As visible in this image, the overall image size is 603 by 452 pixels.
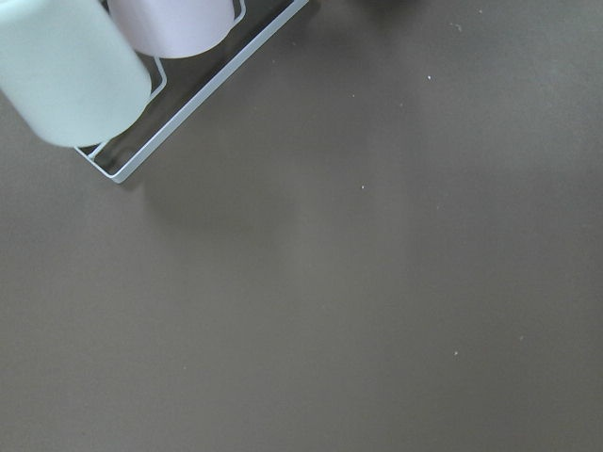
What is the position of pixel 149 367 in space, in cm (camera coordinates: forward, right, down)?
(31.4, -10.9, 10.0)

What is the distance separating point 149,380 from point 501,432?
252mm

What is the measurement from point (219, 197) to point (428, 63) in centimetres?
20.7

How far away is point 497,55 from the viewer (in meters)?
0.370

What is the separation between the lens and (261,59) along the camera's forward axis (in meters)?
0.366

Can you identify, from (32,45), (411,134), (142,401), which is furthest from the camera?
(411,134)

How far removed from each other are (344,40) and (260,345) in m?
0.258

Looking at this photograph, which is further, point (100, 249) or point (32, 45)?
point (100, 249)

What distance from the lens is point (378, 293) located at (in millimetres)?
327

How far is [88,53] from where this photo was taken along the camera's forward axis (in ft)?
0.710

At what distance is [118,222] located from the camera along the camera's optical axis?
33.5 centimetres

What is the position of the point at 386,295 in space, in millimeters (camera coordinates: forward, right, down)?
(327, 63, 50)

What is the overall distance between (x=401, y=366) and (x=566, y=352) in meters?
0.123

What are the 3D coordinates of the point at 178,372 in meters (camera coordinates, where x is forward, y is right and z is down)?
(0.314, -0.088, 0.103)

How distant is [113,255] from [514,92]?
0.347m

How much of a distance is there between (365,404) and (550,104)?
0.283 metres

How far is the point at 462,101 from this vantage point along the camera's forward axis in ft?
1.183

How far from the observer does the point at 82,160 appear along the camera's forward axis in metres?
0.345

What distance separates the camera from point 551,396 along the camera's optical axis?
1.030ft

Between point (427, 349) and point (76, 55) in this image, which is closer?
point (76, 55)

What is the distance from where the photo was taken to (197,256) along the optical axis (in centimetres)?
33.1

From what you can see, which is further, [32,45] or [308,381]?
[308,381]

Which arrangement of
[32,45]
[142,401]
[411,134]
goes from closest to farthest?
[32,45] < [142,401] < [411,134]
